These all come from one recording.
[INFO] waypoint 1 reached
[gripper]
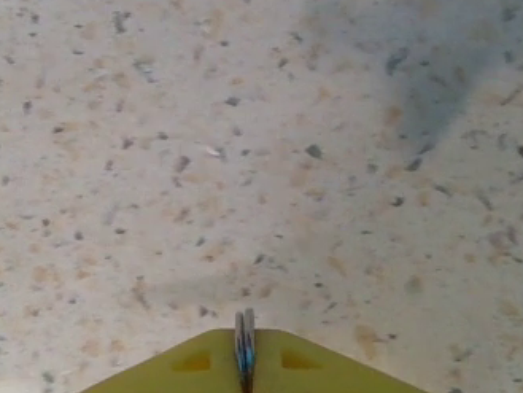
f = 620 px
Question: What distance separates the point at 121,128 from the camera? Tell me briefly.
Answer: Estimated at 0.123m.

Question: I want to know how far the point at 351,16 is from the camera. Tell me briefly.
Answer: 0.107m from the camera.

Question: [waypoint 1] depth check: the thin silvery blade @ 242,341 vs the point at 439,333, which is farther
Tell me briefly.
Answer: The point at 439,333 is the farther one.

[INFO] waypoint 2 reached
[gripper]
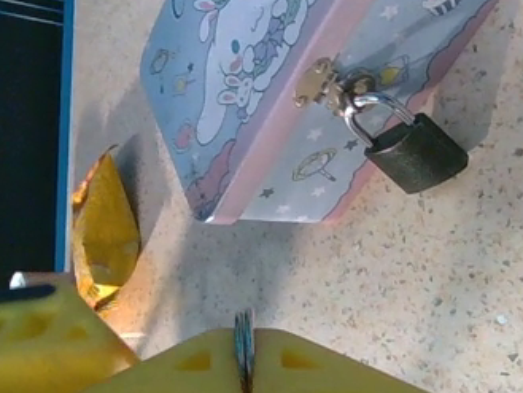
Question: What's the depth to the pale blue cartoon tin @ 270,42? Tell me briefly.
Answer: Approximately 0.245m.

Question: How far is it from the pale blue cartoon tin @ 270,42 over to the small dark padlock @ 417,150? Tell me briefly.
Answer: I get 0.072m.

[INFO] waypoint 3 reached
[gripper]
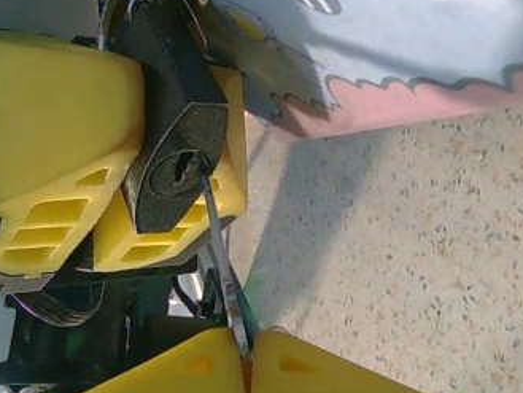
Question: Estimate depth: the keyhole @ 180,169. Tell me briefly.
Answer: I'd estimate 0.112m.

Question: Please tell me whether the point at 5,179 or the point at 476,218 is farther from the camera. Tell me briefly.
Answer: The point at 476,218, I'd say.

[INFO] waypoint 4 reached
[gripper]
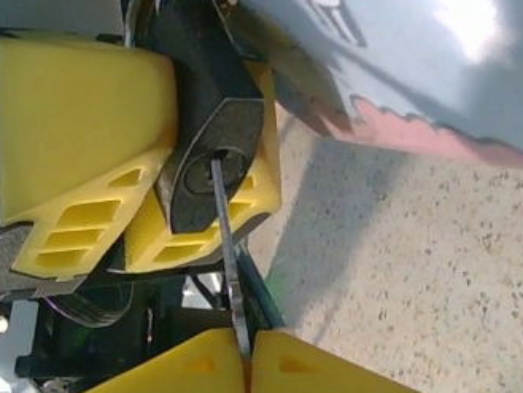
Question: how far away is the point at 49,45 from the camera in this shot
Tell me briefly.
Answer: About 0.104m.

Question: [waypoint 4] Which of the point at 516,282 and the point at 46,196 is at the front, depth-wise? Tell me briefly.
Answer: The point at 46,196 is the nearer one.

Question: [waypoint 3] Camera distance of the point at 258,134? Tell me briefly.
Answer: It's 0.479m away.

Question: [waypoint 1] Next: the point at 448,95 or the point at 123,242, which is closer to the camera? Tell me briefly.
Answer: That's the point at 448,95.

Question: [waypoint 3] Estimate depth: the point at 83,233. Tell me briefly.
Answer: It's about 0.123m away.

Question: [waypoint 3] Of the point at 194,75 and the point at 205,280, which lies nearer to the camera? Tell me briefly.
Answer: The point at 194,75 is nearer the lens.

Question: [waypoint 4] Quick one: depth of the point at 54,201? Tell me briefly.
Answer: Close to 0.103m.

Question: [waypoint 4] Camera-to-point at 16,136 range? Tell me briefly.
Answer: About 0.103m from the camera.

